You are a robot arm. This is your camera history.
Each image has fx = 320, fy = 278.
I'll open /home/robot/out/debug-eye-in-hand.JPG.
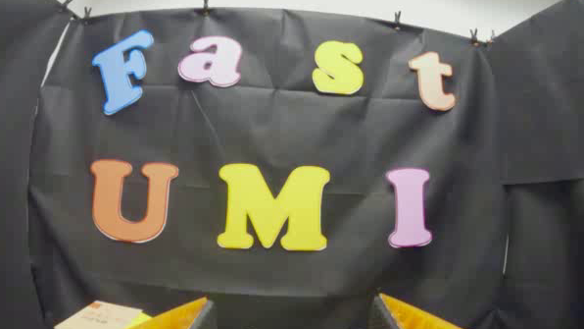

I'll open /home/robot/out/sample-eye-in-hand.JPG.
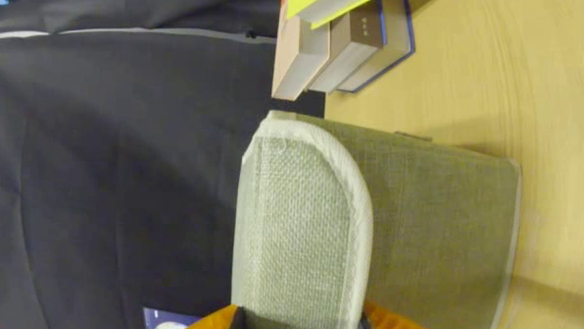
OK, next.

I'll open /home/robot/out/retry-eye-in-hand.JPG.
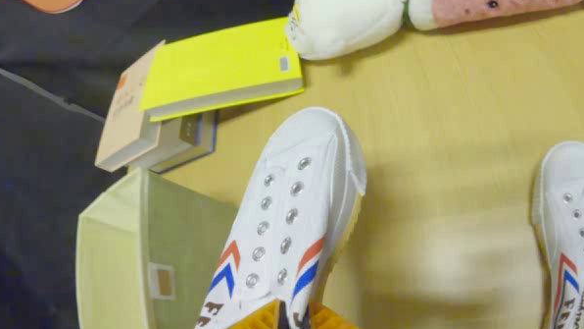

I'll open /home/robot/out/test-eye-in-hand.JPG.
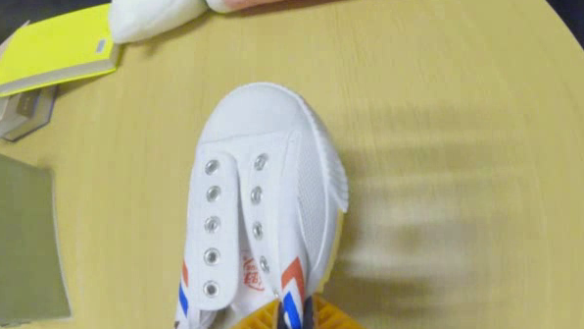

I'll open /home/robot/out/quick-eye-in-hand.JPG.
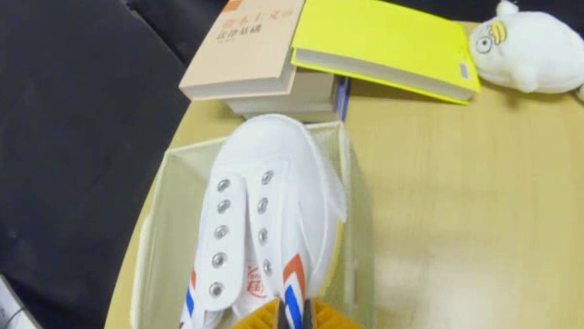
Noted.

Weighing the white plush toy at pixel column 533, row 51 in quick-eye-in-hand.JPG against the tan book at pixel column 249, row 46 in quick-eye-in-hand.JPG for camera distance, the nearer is the white plush toy.
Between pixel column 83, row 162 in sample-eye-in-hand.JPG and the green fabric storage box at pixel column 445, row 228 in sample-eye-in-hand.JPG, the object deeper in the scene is pixel column 83, row 162 in sample-eye-in-hand.JPG.
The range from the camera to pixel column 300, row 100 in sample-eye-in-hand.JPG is 895 mm.
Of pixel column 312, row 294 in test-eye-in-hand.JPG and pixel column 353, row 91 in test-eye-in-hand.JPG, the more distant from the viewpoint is pixel column 353, row 91 in test-eye-in-hand.JPG.
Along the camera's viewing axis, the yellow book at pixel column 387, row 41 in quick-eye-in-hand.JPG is 381 mm out.
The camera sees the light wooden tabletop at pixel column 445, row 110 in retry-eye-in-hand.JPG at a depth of 337 mm.
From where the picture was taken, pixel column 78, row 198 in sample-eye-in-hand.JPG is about 871 mm away.
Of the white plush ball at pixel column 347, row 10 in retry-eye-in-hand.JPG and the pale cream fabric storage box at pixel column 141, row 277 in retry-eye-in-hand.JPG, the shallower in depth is the pale cream fabric storage box.
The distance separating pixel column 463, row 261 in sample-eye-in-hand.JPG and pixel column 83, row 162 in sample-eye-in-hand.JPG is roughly 1054 mm.
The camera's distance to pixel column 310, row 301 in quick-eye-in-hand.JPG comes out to 127 mm.
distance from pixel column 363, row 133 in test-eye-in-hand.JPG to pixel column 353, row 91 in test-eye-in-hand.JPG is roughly 52 mm
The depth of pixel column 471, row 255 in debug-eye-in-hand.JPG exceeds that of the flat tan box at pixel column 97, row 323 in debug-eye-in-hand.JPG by 329 mm.
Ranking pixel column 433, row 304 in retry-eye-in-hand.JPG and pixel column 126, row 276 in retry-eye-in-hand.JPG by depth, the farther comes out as pixel column 126, row 276 in retry-eye-in-hand.JPG.
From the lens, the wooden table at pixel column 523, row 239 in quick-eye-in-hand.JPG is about 289 mm away.
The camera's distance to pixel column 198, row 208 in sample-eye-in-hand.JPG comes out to 955 mm.
